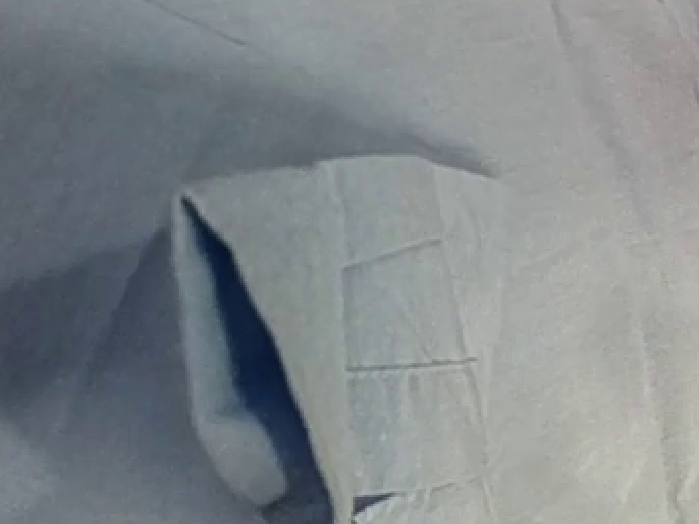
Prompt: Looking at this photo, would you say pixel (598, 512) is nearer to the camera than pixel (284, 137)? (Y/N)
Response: N.

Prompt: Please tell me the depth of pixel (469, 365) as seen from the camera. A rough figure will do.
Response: Roughly 212mm.

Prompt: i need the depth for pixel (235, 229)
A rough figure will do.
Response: The camera is 168mm from pixel (235, 229).

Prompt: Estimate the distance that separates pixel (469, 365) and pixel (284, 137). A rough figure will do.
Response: It's about 91mm.

